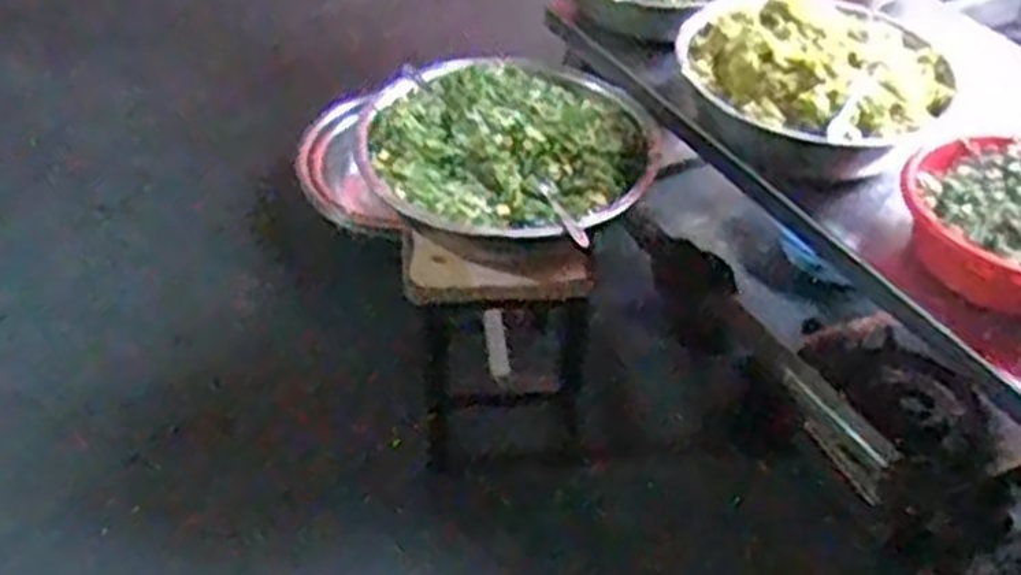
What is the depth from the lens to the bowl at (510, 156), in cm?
134.3
